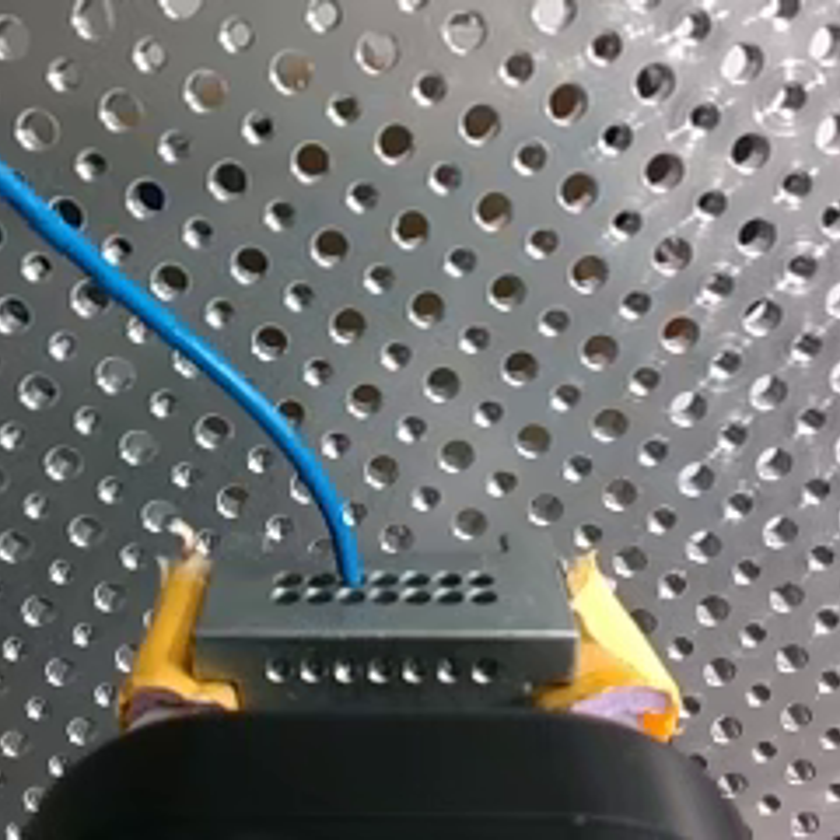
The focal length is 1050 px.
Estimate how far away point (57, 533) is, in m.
0.281
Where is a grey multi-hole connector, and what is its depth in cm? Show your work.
Pixel: (453, 635)
Endpoints: (197, 633), (575, 627)
Size in pixels = sqrt((575 - 197)^2 + (633 - 627)^2) = 378 px
Real size ≈ 4.0 cm
Distance from the camera = focal length * real size / size in pixels = 1050 * 4.0 / 378 = 11.1 cm
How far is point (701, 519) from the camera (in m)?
0.281
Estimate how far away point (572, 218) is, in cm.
25.2
